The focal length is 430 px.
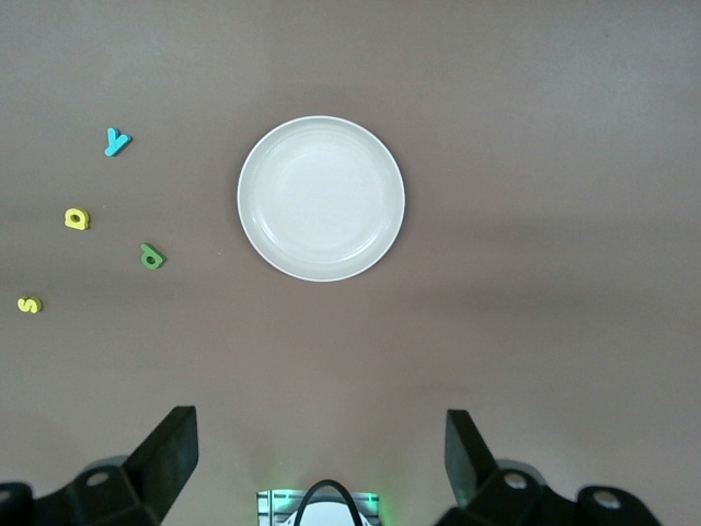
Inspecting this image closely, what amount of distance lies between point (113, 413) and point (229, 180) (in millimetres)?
398

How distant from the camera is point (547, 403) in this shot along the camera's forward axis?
62.9 centimetres

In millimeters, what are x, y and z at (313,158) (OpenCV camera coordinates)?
(-47, -127, 507)

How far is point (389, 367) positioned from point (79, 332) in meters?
0.434

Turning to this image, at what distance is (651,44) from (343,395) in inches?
22.89

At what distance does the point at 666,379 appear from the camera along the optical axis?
618mm

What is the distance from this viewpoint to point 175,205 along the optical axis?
527 millimetres

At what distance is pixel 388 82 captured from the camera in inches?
19.12

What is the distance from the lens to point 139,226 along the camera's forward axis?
0.535m

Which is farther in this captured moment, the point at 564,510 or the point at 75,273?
the point at 75,273

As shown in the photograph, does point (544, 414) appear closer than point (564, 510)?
No

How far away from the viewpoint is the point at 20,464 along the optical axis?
2.128ft

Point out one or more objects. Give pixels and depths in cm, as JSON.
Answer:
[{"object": "beige plate", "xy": [321, 198], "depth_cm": 52.3}]

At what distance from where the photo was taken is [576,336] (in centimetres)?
59.3

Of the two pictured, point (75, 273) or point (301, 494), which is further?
point (301, 494)

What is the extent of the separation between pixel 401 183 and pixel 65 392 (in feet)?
1.852

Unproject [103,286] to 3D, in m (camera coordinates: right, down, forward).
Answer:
(-0.332, 0.029, 0.560)

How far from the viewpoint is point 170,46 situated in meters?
0.470
